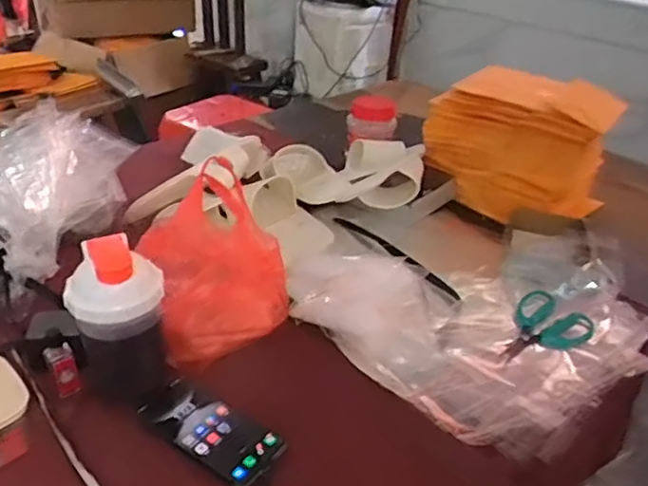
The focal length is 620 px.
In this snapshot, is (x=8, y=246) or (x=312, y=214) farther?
(x=312, y=214)

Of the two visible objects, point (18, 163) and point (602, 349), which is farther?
point (18, 163)

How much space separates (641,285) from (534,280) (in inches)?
9.59

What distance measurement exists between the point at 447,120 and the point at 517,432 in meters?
0.679

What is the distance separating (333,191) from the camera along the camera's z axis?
1.245 meters

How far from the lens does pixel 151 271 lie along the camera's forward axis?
2.200 ft

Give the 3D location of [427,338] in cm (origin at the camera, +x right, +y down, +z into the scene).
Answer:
(13.9, 12.9, 83.2)

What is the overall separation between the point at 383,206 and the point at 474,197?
0.724ft

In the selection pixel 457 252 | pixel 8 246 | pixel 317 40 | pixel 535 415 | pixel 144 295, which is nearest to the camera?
pixel 144 295

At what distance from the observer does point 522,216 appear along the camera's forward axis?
120.1cm

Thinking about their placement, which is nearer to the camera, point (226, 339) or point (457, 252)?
point (226, 339)

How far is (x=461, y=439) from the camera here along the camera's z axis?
27.84 inches

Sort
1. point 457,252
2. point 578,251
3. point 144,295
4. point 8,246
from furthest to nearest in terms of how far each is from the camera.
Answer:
point 457,252, point 578,251, point 8,246, point 144,295

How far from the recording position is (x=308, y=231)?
1129 mm

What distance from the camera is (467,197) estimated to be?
4.137 ft

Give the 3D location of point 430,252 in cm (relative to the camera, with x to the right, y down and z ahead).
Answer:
(20.3, 1.9, 117.1)

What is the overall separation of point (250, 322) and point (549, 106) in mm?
750

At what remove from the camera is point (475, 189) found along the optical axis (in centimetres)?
124.7

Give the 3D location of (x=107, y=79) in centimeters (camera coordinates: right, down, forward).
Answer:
(-84.8, -64.3, 242.1)

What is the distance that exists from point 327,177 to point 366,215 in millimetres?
131

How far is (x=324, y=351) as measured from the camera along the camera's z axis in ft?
2.647

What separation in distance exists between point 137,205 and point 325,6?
1765 mm

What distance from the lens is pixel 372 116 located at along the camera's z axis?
145.4cm
